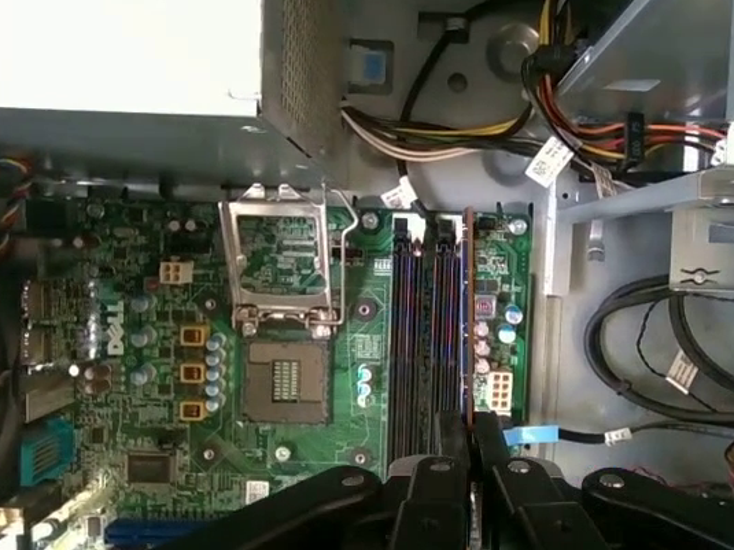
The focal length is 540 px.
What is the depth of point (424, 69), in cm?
26.7
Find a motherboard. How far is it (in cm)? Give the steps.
Position in the image: (229, 353)
Edge pixels: (35, 401), (526, 404)
Size in the image = √((526 − 35)² + (404 − 401)²) = 491 px
True size ≈ 23.6 cm
Distance = focal length × true size / size in the image = 540 × 23.6 / 491 = 26.0 cm
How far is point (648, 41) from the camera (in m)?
0.164
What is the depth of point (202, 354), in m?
0.264
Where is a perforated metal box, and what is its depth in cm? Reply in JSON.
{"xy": [180, 62], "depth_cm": 11.9}
